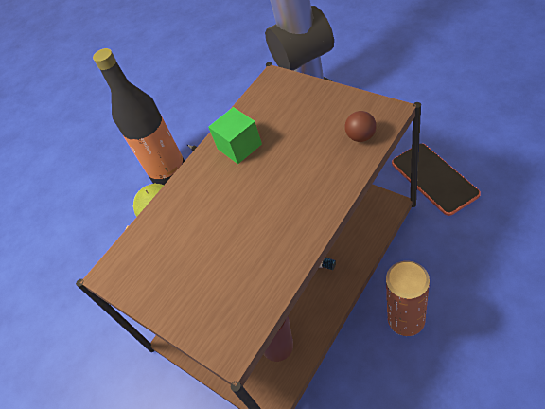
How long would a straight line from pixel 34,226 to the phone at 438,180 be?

approx. 772 mm

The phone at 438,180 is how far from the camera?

approx. 869 mm

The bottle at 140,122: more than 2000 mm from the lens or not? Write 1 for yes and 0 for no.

0

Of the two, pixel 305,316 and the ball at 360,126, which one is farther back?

pixel 305,316

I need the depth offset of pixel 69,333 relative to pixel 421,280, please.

approx. 209 mm

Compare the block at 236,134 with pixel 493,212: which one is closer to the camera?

the block at 236,134

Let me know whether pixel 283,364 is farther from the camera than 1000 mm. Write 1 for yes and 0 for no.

0

